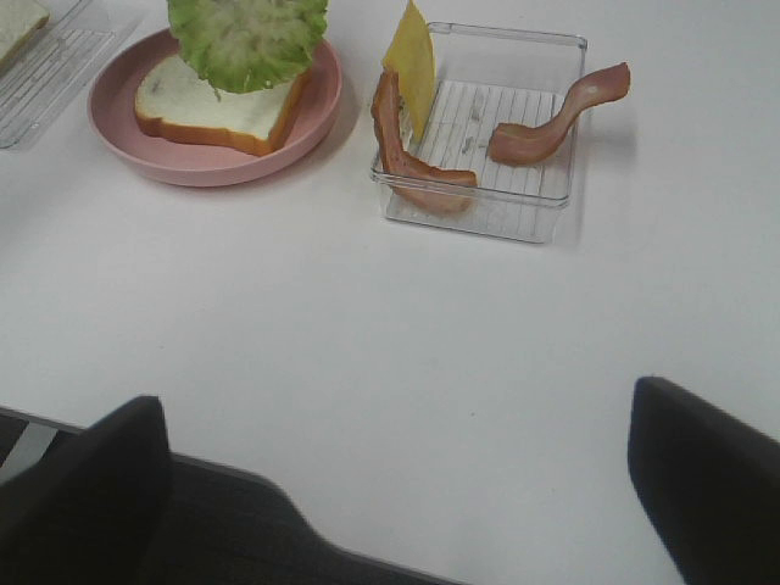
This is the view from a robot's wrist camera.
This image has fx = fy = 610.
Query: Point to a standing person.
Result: I can't spot any standing person.
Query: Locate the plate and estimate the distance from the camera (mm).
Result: x=121, y=151, 448 millimetres
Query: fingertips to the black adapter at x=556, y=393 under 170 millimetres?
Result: I can't find the black adapter in this picture.
